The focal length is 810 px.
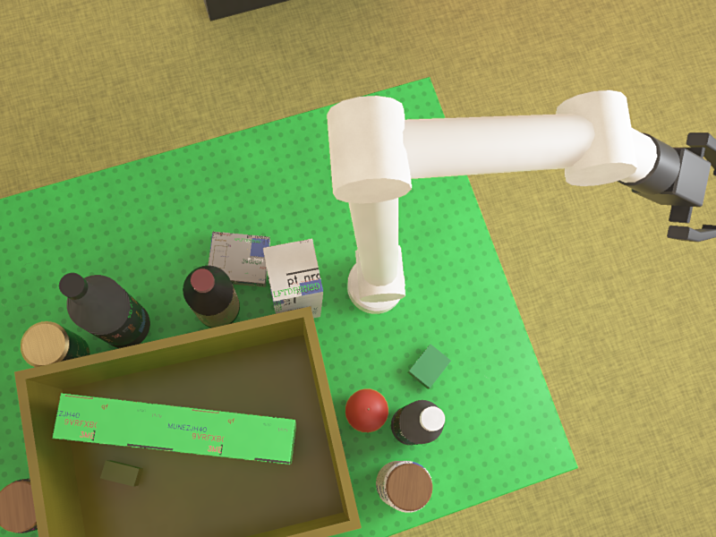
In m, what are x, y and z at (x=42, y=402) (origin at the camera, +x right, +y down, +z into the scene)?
(-0.436, 0.185, 1.120)

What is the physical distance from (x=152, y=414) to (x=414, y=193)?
1.836ft

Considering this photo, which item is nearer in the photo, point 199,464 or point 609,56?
point 199,464

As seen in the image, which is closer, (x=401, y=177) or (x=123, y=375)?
(x=401, y=177)

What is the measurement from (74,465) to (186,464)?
0.165m

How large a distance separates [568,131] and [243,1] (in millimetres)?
1614

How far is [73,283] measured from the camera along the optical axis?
0.970m

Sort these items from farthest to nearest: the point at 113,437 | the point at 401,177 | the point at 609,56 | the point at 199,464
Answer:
the point at 609,56, the point at 199,464, the point at 113,437, the point at 401,177

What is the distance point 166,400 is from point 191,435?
208 mm

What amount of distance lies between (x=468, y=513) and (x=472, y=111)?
3.454ft

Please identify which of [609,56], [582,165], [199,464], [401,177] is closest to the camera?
[401,177]

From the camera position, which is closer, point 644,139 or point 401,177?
point 401,177

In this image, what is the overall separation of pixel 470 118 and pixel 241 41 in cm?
160.8

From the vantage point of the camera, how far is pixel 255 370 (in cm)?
125.6

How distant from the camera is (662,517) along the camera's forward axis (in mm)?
2000

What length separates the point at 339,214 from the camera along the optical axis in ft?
4.346

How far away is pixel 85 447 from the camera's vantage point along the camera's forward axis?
1214mm

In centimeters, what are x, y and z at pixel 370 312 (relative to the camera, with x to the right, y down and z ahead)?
(2.1, 7.0, 128.1)

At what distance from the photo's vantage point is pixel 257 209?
1.317 meters

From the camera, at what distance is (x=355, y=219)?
2.828 ft

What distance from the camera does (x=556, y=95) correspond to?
2.240 metres

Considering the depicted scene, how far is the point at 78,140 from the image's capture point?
212.2 centimetres

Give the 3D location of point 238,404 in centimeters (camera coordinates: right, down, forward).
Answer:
(-18.3, 20.9, 124.2)
